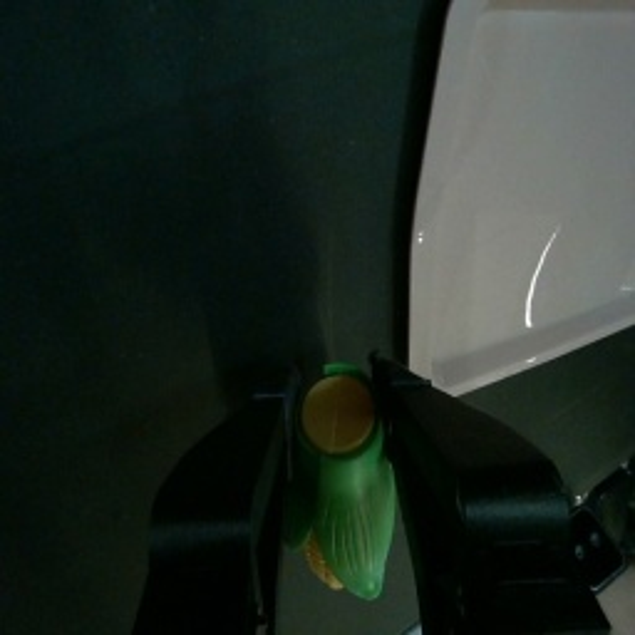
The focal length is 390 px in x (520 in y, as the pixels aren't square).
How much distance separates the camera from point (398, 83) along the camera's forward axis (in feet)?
0.454

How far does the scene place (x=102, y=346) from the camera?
128mm

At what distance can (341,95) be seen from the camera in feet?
0.429

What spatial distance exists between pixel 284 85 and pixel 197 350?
0.075 meters

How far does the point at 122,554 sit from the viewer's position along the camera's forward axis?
16.1 cm

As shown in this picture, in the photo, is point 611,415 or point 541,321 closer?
point 541,321

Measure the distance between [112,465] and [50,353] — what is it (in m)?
0.040

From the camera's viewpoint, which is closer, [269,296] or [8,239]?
[8,239]

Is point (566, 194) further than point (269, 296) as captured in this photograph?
Yes

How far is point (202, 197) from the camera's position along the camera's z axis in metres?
0.124

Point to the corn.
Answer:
(336, 475)

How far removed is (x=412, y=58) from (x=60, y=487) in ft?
0.564

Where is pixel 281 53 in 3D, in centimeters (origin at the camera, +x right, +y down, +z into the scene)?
(-1.1, -6.2, 11.9)

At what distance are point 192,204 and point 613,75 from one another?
0.646ft

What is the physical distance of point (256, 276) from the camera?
14.1 cm

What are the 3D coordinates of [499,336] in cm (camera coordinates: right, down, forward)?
(10.0, 0.7, 21.4)

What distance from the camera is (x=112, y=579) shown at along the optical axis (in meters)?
0.164

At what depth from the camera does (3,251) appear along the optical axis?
0.356 ft
